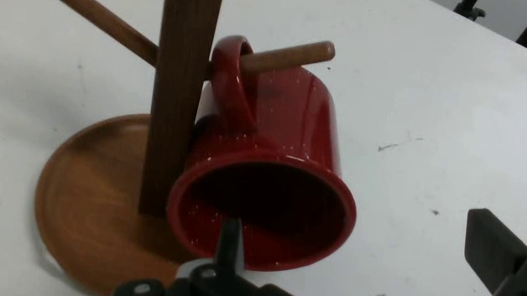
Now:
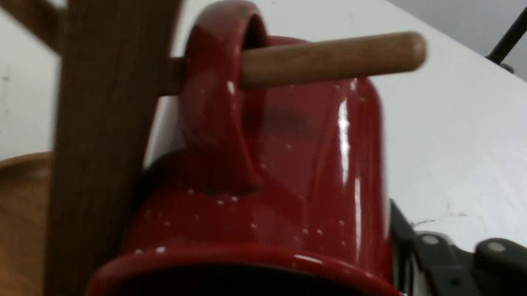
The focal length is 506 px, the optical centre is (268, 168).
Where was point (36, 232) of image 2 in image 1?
[125, 167]
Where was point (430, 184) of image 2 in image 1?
[394, 118]
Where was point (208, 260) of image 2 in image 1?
[236, 160]
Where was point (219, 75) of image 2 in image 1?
[230, 71]
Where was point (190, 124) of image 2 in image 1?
[220, 94]
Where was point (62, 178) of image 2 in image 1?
[156, 127]
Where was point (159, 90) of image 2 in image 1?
[204, 79]
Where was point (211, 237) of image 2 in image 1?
[236, 149]
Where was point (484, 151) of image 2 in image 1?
[440, 90]
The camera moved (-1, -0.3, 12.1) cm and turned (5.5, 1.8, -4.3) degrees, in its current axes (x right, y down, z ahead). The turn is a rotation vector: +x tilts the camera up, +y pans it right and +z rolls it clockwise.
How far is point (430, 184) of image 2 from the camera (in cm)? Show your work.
In image 1: (394, 118)
Lens distortion: small
Without the rotation = (394, 118) rotated by (-5.5, -1.8, 4.3) degrees = (378, 176)
Shift in x = 378 − 430 = -52 px
Pixels from centre = 378 − 268 = 110 px
Depth = (focal length × move right − pixels from centre × move ahead) ÷ shift = (506 × (-1) − 110 × 12.1) ÷ (-52) = (-506 − 1331) ÷ (-52) = -1837 ÷ (-52) = 35.3 cm
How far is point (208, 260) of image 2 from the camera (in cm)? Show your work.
In image 1: (236, 160)
Lens distortion: small
Without the rotation = (236, 160) rotated by (-5.5, -1.8, 4.3) degrees = (219, 206)
Shift in y = 206 − 260 = -54 px
Pixels from centre = 206 − 168 = 38 px
Depth = (focal length × move down − pixels from centre × move ahead) ÷ shift = (506 × (-0.3) − 38 × 12.1) ÷ (-54) = (-151.8 − 459.8) ÷ (-54) = -611.6 ÷ (-54) = 11.3 cm
